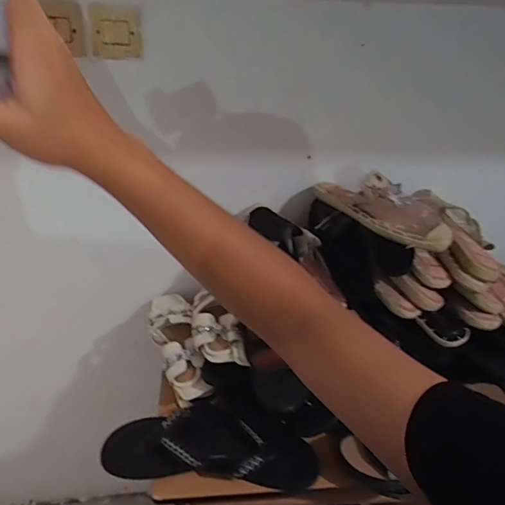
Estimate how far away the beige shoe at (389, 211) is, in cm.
77.2
